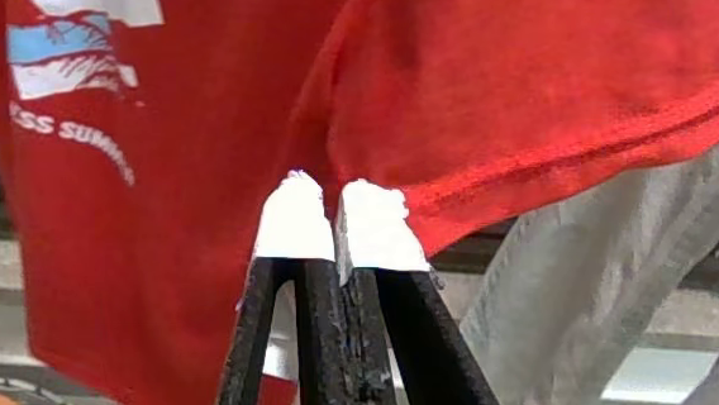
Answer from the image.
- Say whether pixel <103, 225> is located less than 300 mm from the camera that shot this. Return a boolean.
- False
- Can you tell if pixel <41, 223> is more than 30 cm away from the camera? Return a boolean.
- True
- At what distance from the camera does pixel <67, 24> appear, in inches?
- 16.2 in.
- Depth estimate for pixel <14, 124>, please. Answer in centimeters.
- 46.1 cm.
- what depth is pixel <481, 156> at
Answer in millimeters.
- 256 mm.
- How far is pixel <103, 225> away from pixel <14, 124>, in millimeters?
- 78 mm.
